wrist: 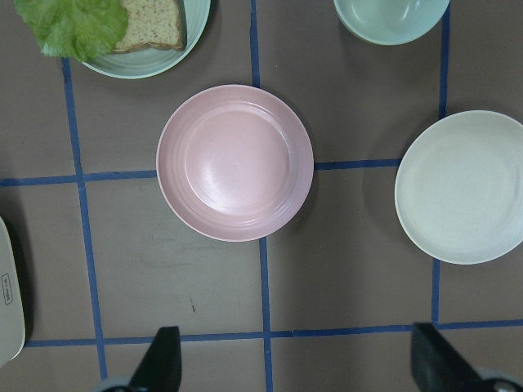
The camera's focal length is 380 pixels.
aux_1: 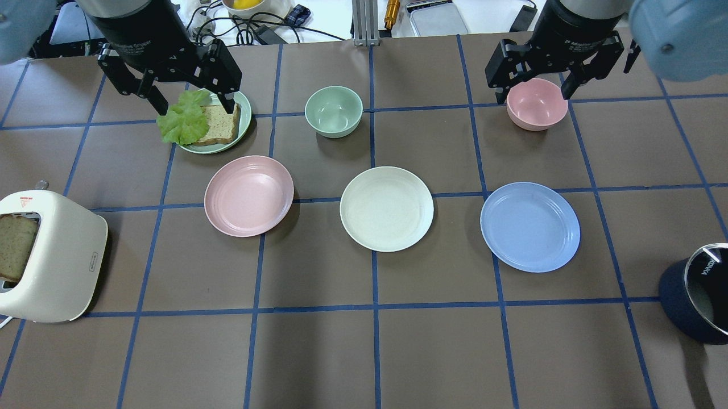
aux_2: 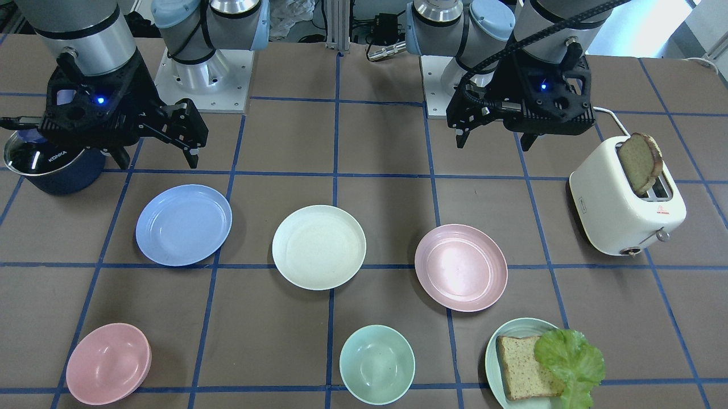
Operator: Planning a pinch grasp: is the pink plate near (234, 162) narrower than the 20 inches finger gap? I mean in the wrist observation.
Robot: Yes.
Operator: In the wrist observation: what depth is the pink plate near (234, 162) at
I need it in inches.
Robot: About 20.0 inches.
